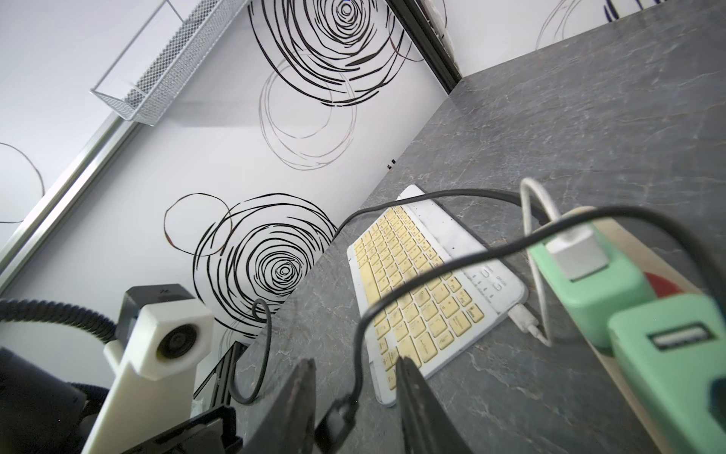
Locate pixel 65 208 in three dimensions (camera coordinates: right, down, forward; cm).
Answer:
(-46.5, -2.6, 40.6)

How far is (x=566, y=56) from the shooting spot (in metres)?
0.311

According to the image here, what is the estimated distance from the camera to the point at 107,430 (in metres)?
0.129

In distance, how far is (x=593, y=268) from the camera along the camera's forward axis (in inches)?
3.67

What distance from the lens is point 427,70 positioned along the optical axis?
1.834 ft

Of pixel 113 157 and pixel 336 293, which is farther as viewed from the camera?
pixel 113 157

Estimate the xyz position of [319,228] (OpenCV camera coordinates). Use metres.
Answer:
(-0.081, 0.005, 0.569)

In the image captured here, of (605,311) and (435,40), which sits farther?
(435,40)

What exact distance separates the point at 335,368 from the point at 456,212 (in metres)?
0.216

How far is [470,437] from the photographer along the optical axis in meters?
0.159

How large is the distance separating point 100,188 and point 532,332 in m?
0.629

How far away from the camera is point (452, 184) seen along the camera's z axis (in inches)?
12.97

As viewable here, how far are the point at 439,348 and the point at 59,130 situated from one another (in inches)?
24.40

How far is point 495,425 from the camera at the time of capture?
0.154 meters

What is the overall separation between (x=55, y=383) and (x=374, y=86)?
574mm

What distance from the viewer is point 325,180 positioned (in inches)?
21.64

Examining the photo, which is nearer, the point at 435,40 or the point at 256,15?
the point at 256,15
